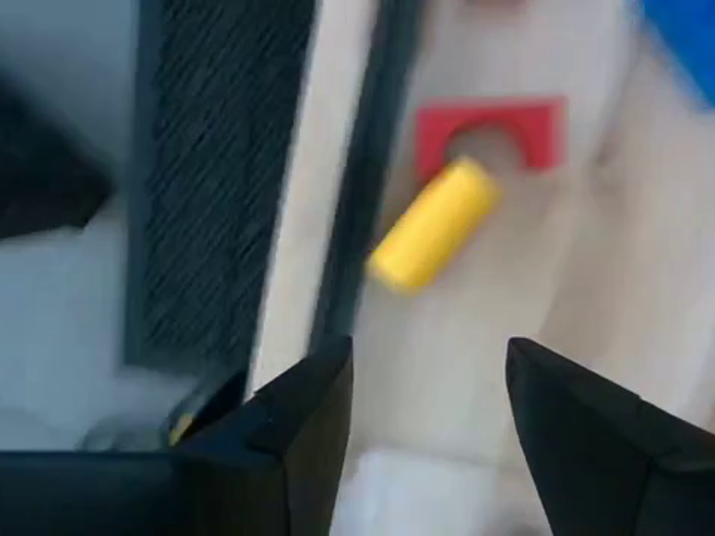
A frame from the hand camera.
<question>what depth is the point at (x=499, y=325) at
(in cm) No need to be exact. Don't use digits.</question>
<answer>Twenty-five centimetres</answer>
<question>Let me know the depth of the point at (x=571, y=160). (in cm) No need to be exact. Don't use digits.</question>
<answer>Twenty-three centimetres</answer>
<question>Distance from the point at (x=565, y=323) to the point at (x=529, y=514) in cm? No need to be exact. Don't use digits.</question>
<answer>Eleven centimetres</answer>
